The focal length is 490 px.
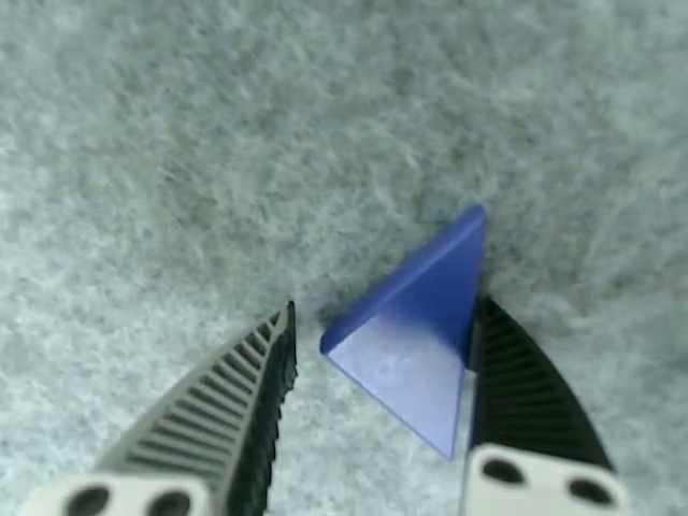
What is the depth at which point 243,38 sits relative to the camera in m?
0.10

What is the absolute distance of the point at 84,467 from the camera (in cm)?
14.8

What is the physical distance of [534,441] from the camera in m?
0.08

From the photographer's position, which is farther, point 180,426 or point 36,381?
point 36,381

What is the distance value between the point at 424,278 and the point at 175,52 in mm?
75

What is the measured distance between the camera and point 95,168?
0.11 m

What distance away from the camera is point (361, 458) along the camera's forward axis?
0.494 ft

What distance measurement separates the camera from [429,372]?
0.422 feet

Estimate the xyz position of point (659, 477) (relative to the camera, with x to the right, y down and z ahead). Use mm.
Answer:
(110, 75, 165)

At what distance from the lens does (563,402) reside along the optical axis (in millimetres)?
89

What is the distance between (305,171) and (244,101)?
2.1 cm

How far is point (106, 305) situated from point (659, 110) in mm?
141

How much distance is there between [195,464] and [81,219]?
0.07 meters

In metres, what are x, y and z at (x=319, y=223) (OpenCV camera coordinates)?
(-0.004, -0.008, 0.121)

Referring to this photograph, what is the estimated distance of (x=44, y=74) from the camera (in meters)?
0.10

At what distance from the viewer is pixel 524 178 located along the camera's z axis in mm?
117

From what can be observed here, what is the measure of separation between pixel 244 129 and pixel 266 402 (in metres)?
0.06

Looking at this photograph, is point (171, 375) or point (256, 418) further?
point (171, 375)

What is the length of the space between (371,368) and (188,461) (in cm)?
5.9

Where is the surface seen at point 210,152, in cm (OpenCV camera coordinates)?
(-2.9, -2.4, 11.2)
